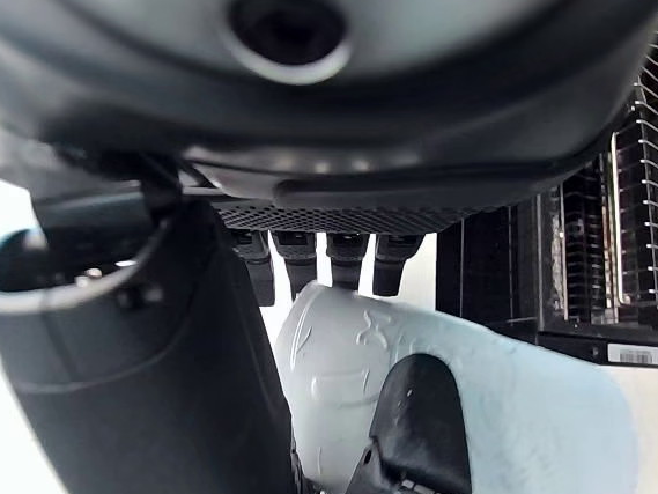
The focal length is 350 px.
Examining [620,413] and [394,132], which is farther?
[620,413]

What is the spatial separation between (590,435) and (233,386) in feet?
0.364

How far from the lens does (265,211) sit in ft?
0.276

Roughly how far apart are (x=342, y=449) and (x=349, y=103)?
94 millimetres

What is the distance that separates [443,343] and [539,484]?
0.157ft

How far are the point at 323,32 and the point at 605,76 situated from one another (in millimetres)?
39

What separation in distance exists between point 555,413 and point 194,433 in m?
0.104

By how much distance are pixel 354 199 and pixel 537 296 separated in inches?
11.38

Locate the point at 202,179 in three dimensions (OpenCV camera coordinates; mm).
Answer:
(-23, -12, 65)

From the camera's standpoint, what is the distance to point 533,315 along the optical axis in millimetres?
291

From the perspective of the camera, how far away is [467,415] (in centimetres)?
10.1

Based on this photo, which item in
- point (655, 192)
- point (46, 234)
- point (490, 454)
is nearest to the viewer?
point (46, 234)

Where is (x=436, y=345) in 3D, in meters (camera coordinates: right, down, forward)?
(0.035, 0.032, 0.110)

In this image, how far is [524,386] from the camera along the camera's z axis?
0.344 ft

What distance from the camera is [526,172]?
2.42 inches

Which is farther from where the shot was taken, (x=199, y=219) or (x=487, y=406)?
(x=487, y=406)

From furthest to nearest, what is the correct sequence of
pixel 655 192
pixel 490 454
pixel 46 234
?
pixel 655 192
pixel 490 454
pixel 46 234

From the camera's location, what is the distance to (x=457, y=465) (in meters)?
0.082

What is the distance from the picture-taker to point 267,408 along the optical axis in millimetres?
72

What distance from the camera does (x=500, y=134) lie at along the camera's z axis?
54 mm

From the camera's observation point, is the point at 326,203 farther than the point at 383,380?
No

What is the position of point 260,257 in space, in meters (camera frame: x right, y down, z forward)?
(-0.027, 0.004, 0.141)

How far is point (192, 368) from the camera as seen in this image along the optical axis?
5.6 cm
